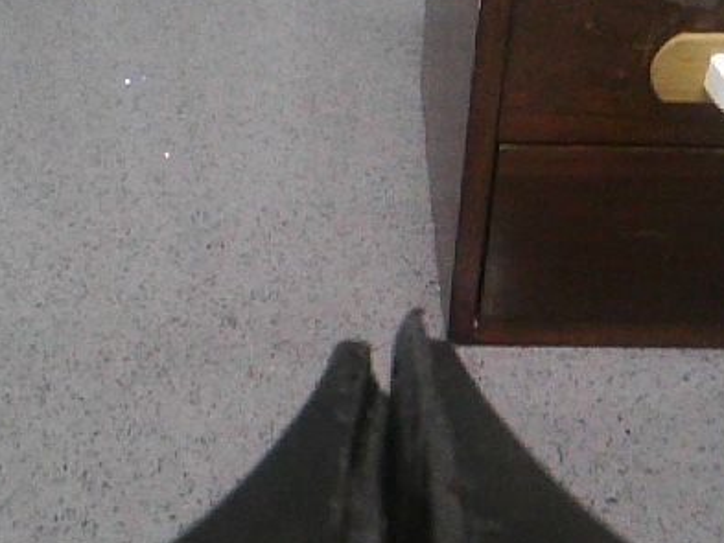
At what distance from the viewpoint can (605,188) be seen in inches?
14.49

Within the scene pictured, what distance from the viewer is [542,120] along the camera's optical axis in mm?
348

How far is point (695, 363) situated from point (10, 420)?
307 millimetres

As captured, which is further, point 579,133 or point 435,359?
point 579,133

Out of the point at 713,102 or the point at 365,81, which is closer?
the point at 713,102

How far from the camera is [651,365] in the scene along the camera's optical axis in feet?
1.385

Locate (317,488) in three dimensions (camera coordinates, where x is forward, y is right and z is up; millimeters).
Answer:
(77, -4, -18)

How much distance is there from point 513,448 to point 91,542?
305 mm

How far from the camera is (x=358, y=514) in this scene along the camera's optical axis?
0.077m

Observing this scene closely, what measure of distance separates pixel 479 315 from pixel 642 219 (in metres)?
0.086

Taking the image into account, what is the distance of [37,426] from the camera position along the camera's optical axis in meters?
0.398

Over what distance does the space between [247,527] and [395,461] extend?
0.036 metres

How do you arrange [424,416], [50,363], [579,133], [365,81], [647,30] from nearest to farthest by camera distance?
1. [424,416]
2. [647,30]
3. [579,133]
4. [50,363]
5. [365,81]

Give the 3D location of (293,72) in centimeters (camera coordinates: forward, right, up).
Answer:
(64.3, -4.9, 14.3)

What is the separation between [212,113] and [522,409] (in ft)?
1.009

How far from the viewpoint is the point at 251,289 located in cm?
46.3

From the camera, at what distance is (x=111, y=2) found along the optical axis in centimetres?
73.5

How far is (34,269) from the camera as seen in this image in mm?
475

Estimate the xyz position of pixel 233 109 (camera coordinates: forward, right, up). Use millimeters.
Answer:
(602, -86, 108)

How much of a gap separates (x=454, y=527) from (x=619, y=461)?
1.083 ft

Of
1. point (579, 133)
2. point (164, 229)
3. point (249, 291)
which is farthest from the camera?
point (164, 229)

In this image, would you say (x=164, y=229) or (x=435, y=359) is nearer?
(x=435, y=359)

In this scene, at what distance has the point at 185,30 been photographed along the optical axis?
0.696m
